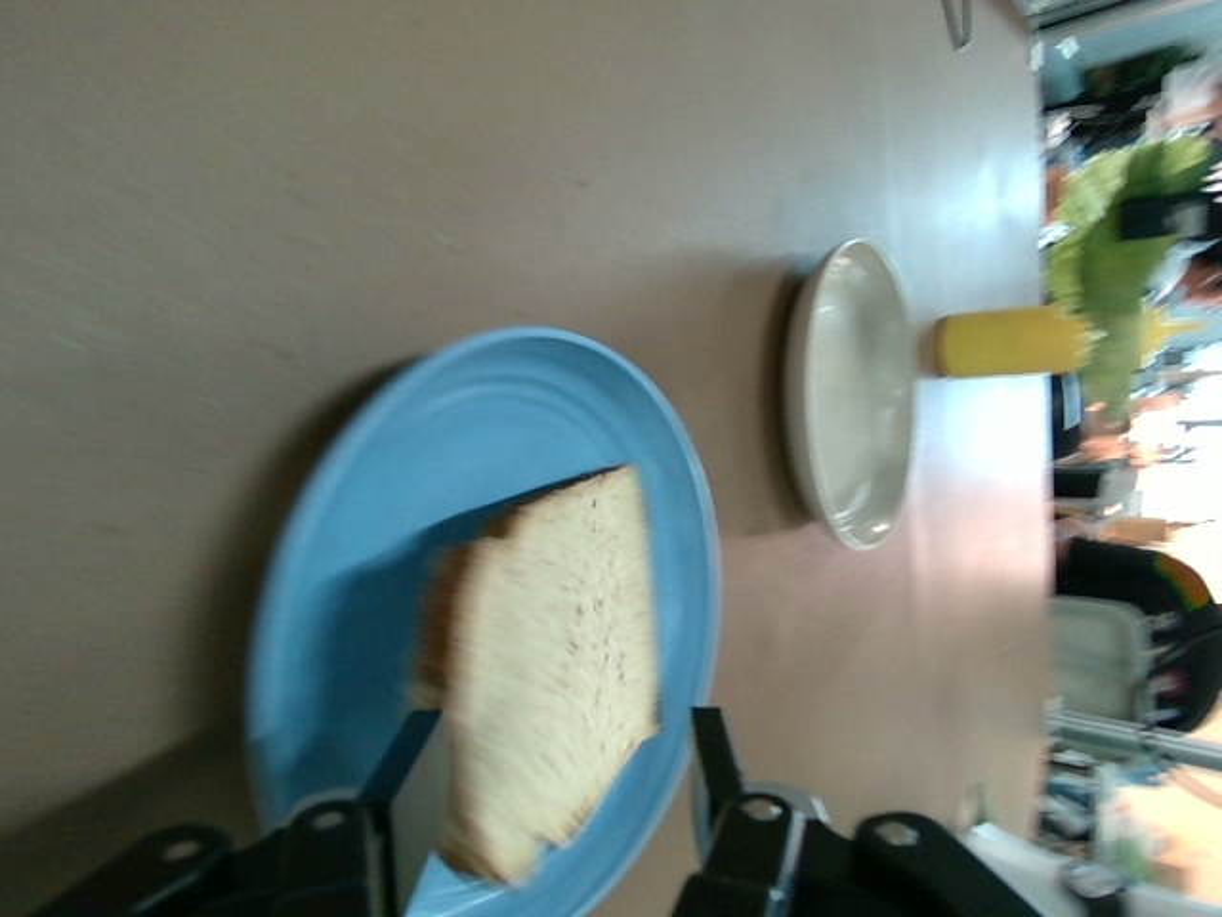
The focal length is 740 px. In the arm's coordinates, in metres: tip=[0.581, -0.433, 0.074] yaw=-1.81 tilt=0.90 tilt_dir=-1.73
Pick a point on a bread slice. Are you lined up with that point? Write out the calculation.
Bread slice: at (541, 631)
Going straight down, the gripper lands at: (483, 718)
Error right in the picture ≈ 0.024 m
Error up in the picture ≈ 0.016 m
Picture right, in the arm's axes = (cos(yaw), sin(yaw)) = (cos(-1.81), sin(-1.81)) = (-0.237, -0.972)
Picture up, in the arm's axes = (-sin(yaw), cos(yaw)) = (0.972, -0.237)
Move = error right × picture right + error up × picture up = 0.024 × (-0.237, -0.972) + 0.016 × (0.972, -0.237) = (0.010, -0.027) m
Goal = tip + move = (0.581, -0.433) + (0.010, -0.027) = (0.591, -0.460) m
Distance to move = √(0.010² + (-0.027)²) = 0.029 m
Lined up (within 0.02 m)? 0.029 ≥ 0.02, so no
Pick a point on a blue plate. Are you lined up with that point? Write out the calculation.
Blue plate: at (510, 411)
Going straight down, the gripper lands at: (483, 718)
Error right in the picture ≈ 0.058 m
Error up in the picture ≈ 0.079 m
Picture right, in the arm's axes = (cos(yaw), sin(yaw)) = (cos(-1.81), sin(-1.81)) = (-0.237, -0.972)
Picture up, in the arm's axes = (-sin(yaw), cos(yaw)) = (0.972, -0.237)
Move = error right × picture right + error up × picture up = 0.058 × (-0.237, -0.972) + 0.079 × (0.972, -0.237) = (0.063, -0.075) m
Goal = tip + move = (0.581, -0.433) + (0.063, -0.075) = (0.644, -0.508) m
Distance to move = √(0.063² + (-0.075)²) = 0.098 m
Lined up (within 0.02 m)? 0.098 ≥ 0.02, so no
